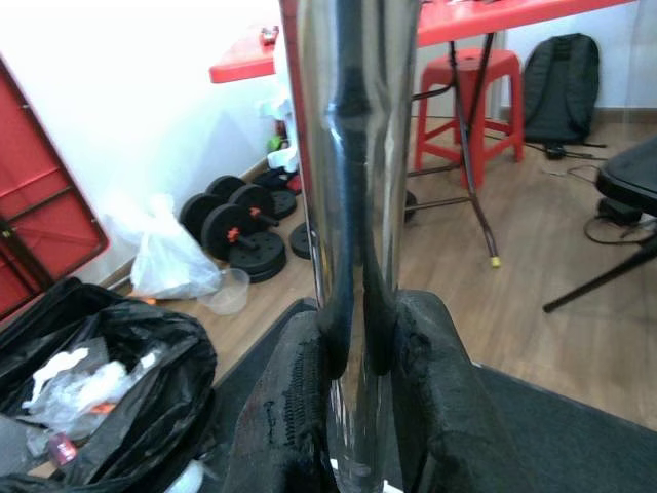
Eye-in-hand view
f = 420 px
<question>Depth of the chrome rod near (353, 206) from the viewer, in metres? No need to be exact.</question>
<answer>0.07</answer>
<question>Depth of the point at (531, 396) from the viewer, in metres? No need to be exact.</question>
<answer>0.86</answer>
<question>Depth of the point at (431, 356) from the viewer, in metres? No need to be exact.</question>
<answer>0.07</answer>
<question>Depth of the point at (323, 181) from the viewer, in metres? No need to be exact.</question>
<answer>0.07</answer>
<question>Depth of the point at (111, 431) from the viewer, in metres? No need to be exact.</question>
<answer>0.72</answer>
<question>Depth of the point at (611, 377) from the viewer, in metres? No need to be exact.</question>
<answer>0.87</answer>
